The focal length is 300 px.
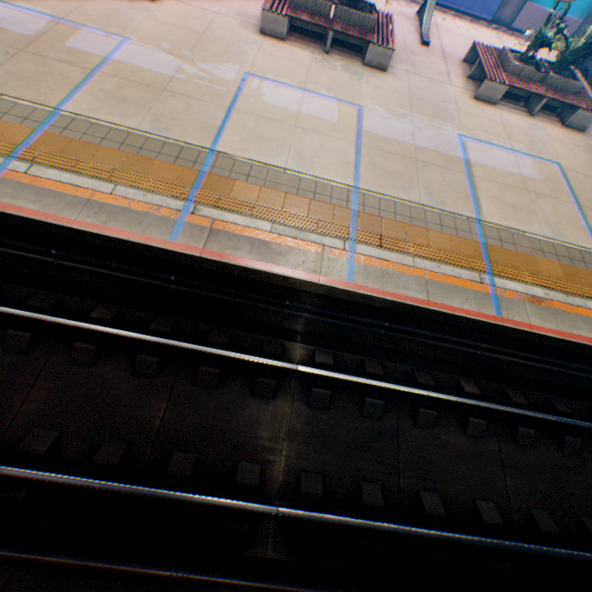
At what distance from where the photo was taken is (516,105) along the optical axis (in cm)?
977

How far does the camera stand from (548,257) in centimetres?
644

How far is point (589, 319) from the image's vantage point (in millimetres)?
5805

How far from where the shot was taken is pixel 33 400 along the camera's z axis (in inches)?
176

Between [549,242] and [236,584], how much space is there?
8.63 m

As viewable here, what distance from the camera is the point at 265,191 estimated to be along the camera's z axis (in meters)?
5.75

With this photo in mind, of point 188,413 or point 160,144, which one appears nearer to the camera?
point 188,413

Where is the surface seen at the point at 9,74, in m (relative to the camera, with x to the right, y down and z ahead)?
(-5.71, -4.42, 5.90)

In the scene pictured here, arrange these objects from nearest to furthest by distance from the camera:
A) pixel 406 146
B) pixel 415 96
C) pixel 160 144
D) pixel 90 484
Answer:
pixel 90 484
pixel 160 144
pixel 406 146
pixel 415 96

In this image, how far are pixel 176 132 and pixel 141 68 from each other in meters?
2.35

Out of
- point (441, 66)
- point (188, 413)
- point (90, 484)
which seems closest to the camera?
point (90, 484)

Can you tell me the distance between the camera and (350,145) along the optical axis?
22.8 ft

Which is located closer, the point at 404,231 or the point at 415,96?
the point at 404,231

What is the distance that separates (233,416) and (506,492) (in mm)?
4910

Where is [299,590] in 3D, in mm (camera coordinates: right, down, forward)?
(42, 3812, 3830)

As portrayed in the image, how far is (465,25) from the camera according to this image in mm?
12656

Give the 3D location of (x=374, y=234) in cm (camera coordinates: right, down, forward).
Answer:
(152, -119, 574)

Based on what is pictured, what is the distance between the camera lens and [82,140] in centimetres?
548

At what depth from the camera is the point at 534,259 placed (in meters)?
6.31

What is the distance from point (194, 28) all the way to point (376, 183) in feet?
22.7

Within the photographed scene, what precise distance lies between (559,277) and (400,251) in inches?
141

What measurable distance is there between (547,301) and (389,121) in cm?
566

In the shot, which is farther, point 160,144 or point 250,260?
point 160,144
